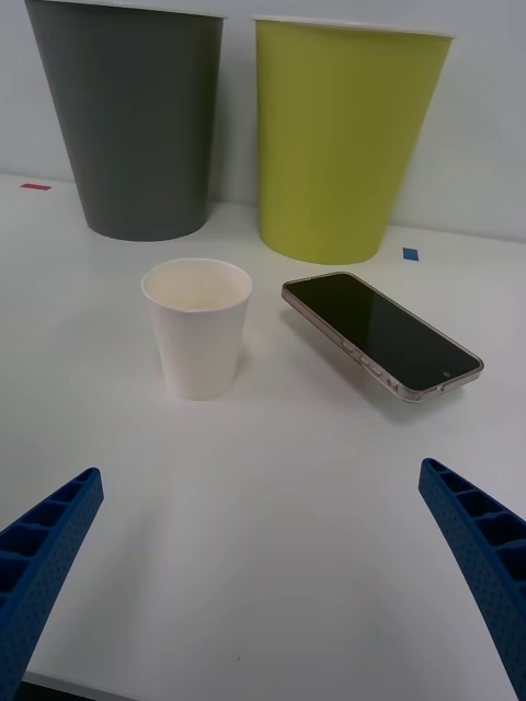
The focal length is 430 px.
Q1. If the column index for the paper cup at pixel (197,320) were accidentally copied from the phone, would it be too large or too small, with columns numbered left to right?
A1. Too large

Q2. If a push sent the phone sliding away from the paper cup, which direction would it head from the camera's viewpoint, right or left?
A2. Right

